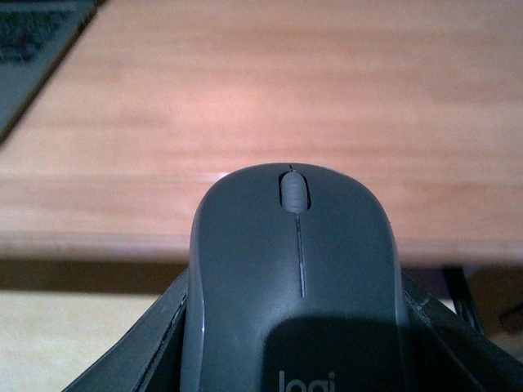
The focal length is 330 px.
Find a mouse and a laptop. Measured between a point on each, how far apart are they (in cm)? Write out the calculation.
Mouse: pixel (297, 309), depth ≈ 7.0 cm
Laptop: pixel (38, 30), depth ≈ 31.2 cm
Difference across the image ≈ 29.2 cm
Depth difference = 31.2 − 7.0 = 24.2 cm
Straight-line distance = √(difference across the image² + depth difference²) = √(29.2² + 24.2²) = 37.9 cm
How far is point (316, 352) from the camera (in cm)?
6.6
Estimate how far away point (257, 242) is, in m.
0.079
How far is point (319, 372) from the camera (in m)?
0.064
